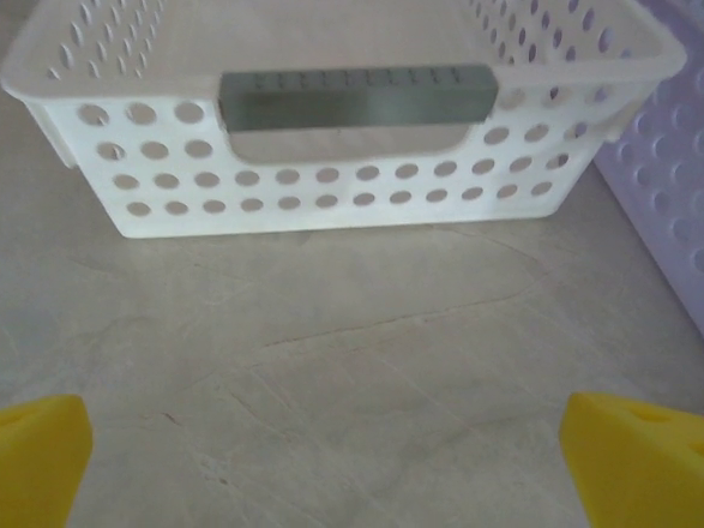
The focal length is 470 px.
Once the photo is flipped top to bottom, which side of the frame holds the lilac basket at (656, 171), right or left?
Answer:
right
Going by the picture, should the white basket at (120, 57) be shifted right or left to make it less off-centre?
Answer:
right
